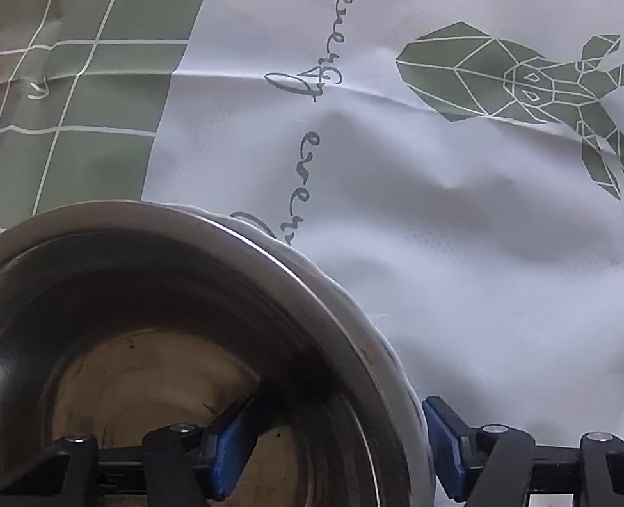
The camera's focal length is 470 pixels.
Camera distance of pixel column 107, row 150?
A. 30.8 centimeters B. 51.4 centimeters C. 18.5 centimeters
C. 18.5 centimeters
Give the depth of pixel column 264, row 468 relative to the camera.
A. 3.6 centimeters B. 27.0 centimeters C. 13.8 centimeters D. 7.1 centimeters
C. 13.8 centimeters
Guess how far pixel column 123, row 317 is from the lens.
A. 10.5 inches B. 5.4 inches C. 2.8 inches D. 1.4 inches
B. 5.4 inches
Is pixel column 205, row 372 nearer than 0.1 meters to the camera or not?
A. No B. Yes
A. No
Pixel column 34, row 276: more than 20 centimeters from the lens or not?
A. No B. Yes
A. No
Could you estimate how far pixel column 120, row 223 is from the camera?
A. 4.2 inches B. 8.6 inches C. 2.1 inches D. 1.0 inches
A. 4.2 inches
